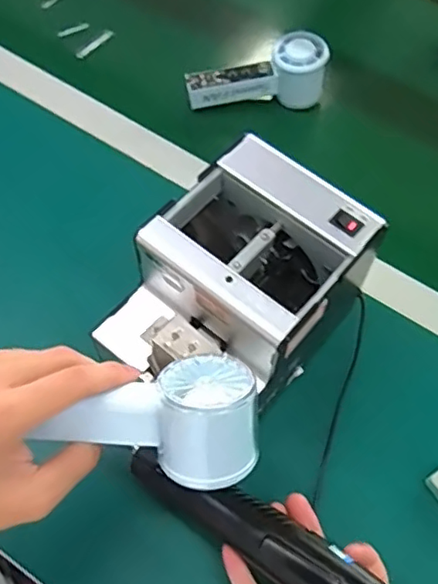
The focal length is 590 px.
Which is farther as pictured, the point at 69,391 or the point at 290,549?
the point at 290,549

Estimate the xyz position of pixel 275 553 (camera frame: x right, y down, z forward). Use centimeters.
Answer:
(3.6, 16.4, 36.7)

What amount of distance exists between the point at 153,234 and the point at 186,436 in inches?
5.51

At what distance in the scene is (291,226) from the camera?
42.6 cm

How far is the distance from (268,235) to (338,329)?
135 millimetres

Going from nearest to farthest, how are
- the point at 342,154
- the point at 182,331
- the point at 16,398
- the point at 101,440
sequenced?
1. the point at 16,398
2. the point at 101,440
3. the point at 182,331
4. the point at 342,154

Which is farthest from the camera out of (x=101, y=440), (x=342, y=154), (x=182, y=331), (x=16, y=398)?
(x=342, y=154)

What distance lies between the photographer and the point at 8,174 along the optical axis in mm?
645

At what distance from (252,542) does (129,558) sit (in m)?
0.112

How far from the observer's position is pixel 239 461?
0.337 metres

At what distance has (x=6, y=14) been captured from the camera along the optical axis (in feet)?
3.760

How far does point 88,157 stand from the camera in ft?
2.131

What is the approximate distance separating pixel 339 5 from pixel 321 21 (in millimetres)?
46

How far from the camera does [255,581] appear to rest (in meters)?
0.397

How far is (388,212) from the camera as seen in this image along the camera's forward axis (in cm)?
95.4

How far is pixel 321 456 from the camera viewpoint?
0.460m

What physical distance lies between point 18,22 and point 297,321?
1047 mm

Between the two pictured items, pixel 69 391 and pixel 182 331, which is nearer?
pixel 69 391

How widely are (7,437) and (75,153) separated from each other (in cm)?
41.2

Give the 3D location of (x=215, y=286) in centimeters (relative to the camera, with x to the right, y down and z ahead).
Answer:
(-0.2, -0.3, 38.2)

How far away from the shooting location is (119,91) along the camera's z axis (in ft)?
4.209

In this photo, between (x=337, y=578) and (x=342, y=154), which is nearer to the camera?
(x=337, y=578)

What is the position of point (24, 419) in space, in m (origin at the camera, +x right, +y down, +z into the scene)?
(-0.100, 0.066, 0.310)
